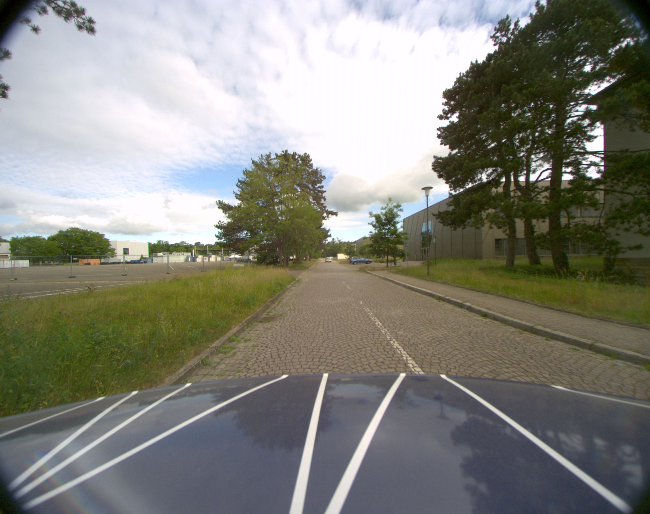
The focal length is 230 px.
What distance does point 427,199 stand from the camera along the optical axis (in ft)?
44.6

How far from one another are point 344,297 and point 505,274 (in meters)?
10.3

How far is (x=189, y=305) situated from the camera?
6860mm

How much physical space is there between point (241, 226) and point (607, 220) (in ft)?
117

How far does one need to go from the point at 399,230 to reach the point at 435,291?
17696mm

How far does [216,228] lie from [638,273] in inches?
1587

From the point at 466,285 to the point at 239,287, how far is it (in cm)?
972

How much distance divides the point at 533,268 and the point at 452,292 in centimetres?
1223

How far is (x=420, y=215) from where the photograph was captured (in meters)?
44.9

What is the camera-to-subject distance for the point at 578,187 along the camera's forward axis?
10718 mm

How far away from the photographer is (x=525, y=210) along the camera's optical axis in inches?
451

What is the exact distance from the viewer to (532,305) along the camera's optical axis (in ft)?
21.3

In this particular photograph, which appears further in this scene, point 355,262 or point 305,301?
point 355,262

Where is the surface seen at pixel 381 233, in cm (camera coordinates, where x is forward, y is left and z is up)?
(2429, -587, 273)

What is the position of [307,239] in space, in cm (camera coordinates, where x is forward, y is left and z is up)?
(3010, 244, 261)

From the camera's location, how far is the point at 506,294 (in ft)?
25.7

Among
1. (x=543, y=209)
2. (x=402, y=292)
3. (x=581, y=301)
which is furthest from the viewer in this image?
(x=543, y=209)

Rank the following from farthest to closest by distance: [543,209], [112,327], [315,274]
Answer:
[315,274]
[543,209]
[112,327]

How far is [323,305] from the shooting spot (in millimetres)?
7822

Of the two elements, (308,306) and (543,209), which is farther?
(543,209)

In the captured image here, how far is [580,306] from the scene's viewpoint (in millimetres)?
5923

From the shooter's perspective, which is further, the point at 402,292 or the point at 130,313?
the point at 402,292

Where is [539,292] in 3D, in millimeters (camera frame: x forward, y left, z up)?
(7652, -7149, -1087)
